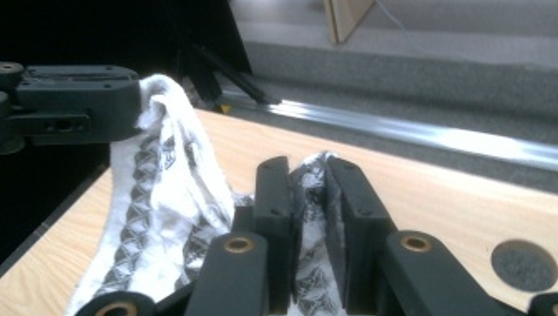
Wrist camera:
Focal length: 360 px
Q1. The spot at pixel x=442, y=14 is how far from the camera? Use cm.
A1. 164.1

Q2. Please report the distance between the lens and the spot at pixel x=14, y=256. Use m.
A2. 1.149

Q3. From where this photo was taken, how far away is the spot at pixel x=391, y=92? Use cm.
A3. 140.9

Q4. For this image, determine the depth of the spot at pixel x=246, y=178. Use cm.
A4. 47.5

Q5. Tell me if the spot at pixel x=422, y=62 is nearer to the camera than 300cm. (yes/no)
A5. yes

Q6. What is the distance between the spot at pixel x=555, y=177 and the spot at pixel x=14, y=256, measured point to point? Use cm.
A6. 166.8

